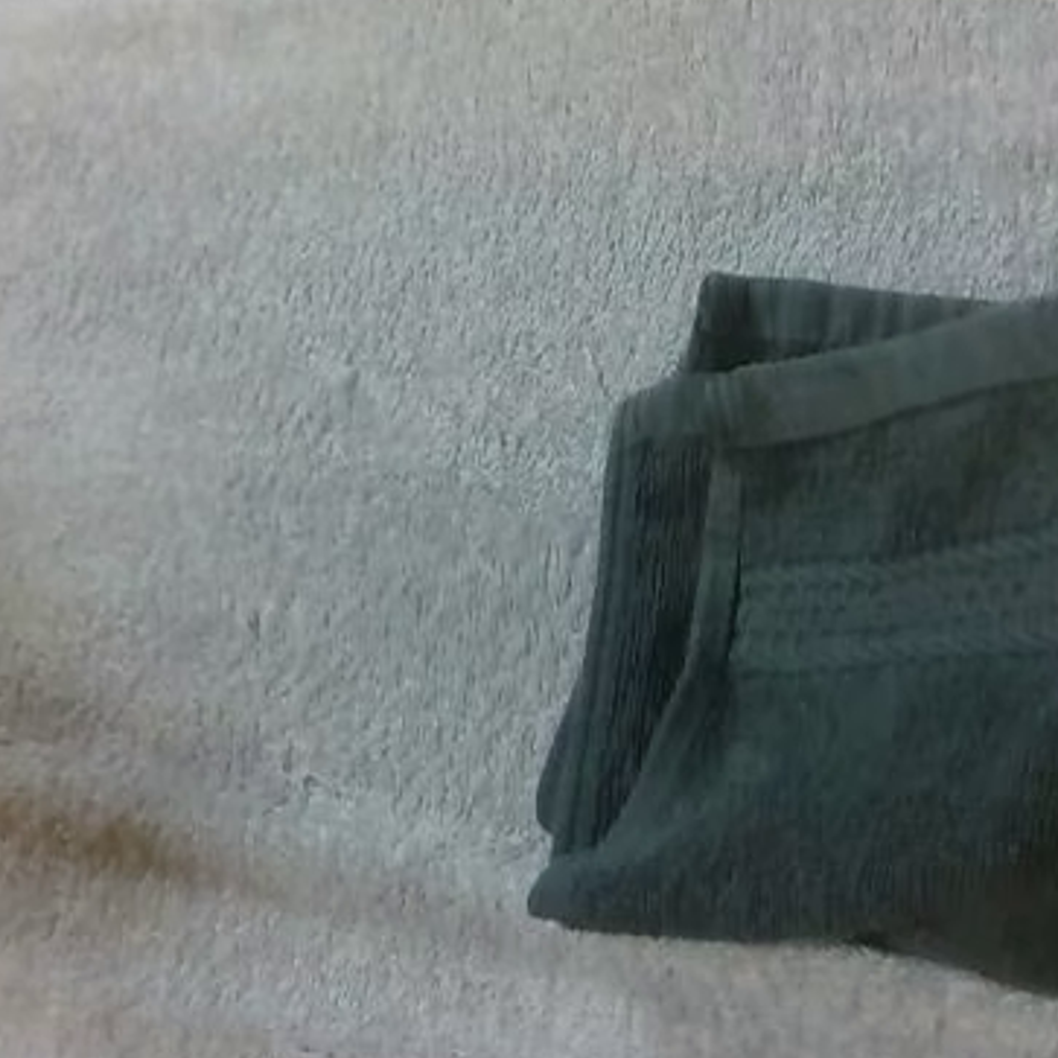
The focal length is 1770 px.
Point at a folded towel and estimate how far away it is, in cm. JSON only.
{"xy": [928, 642], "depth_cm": 38.8}
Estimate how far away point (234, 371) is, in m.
0.495
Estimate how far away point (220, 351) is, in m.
0.500
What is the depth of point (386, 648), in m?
0.452
